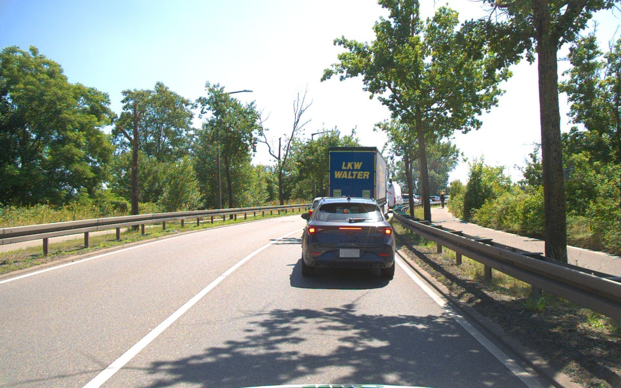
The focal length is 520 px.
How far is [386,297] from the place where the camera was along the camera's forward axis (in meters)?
7.78

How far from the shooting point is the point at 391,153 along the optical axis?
3041 cm

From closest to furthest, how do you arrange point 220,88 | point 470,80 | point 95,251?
point 95,251, point 470,80, point 220,88

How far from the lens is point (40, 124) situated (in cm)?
3270

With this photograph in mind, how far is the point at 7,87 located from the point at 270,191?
34.0 m

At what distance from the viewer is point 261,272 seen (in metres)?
10.1

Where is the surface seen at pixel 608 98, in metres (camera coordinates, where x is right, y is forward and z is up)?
(9.81, 17.49, 2.95)

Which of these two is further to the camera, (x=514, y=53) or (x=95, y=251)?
(x=95, y=251)

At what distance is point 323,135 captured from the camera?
53.5 m

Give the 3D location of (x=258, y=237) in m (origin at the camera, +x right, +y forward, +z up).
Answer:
(-2.08, 19.06, -1.61)

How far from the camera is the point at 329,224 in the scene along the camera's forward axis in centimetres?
887

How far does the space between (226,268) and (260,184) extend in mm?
42798

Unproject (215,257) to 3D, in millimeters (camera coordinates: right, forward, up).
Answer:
(-2395, 12475, -1511)

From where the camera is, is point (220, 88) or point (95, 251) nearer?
point (95, 251)

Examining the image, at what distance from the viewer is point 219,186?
38.3 metres

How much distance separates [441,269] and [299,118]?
34.6 m

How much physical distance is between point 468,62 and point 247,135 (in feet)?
81.5

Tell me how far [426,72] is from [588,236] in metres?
7.12

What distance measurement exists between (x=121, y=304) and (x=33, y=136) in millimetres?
35255

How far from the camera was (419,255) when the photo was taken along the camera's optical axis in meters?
12.1

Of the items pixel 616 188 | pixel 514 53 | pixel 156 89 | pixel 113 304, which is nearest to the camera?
pixel 113 304

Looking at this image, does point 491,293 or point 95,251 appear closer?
point 491,293

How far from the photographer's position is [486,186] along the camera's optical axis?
27.0 metres
